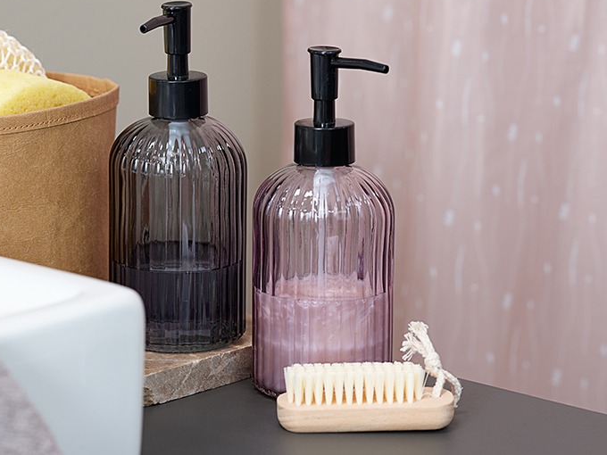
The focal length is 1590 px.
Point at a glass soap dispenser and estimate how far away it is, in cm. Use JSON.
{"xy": [179, 207], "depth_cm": 85.4}
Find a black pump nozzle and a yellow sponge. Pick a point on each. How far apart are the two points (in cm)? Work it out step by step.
Black pump nozzle: pixel (178, 74), depth ≈ 85.3 cm
Yellow sponge: pixel (3, 95), depth ≈ 82.4 cm
Difference across the image ≈ 9.1 cm
Depth difference = 85.3 - 82.4 = 2.9 cm
Distance = sqrt(difference across the image^2 + depth difference^2) = sqrt(9.1^2 + 2.9^2) = 9.6 cm
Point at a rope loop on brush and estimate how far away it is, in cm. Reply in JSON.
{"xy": [429, 359], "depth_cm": 81.0}
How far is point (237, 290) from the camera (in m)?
0.874
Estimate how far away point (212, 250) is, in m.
0.862
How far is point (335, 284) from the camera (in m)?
0.830
